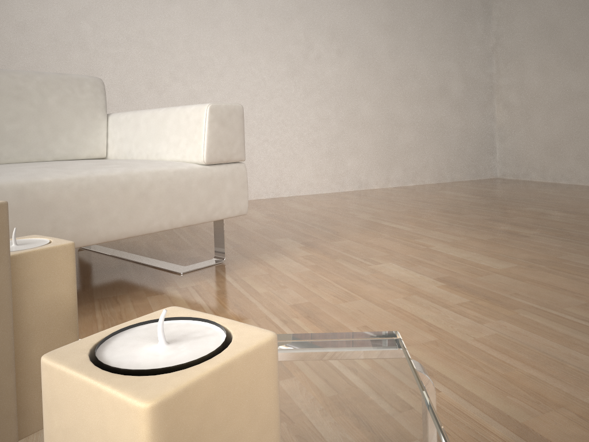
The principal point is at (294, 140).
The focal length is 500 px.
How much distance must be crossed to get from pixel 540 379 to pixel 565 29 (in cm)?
362

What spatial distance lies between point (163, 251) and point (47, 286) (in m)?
1.76

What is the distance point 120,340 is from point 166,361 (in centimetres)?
3

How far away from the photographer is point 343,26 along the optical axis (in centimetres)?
393

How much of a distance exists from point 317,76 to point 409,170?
1.13m

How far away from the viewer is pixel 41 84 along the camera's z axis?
6.20 ft

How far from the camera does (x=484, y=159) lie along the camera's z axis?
451 centimetres

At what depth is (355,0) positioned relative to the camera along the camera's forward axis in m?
3.98

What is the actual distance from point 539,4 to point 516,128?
1.04 meters

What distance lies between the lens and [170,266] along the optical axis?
1816mm

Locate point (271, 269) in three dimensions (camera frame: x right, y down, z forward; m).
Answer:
(-0.08, 0.45, 1.74)

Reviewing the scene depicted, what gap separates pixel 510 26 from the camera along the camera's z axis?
437 cm

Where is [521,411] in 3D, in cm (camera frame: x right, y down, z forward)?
(37, 44, 82)

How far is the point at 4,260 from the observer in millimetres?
303

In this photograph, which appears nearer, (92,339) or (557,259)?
(92,339)

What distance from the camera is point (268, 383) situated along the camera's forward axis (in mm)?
198

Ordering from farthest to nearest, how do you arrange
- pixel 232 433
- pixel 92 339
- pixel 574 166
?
pixel 574 166, pixel 92 339, pixel 232 433

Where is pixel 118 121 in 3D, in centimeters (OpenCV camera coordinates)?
(-69, -8, 199)

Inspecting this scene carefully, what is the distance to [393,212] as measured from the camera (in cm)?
285

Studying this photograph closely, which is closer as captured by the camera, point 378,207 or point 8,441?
point 8,441

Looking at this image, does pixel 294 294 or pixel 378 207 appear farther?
pixel 378 207

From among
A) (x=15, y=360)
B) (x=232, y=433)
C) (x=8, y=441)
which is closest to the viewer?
(x=232, y=433)

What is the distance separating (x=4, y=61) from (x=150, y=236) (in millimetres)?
1528
